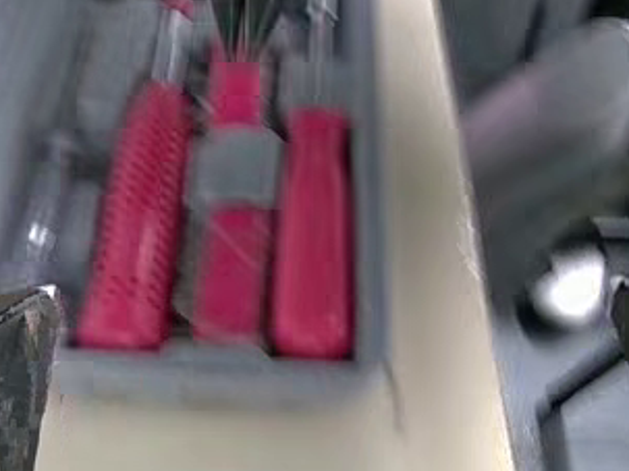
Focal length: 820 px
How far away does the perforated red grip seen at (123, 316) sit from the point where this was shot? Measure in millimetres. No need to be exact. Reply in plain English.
The camera is 210 millimetres from the perforated red grip seen at (123, 316).

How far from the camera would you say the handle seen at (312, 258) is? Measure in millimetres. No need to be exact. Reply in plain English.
Looks like 227 millimetres.

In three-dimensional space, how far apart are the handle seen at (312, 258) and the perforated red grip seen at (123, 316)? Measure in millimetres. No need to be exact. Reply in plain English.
roughly 54 millimetres

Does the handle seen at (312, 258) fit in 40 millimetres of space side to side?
yep

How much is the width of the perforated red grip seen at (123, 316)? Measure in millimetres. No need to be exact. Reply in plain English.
Around 22 millimetres across.

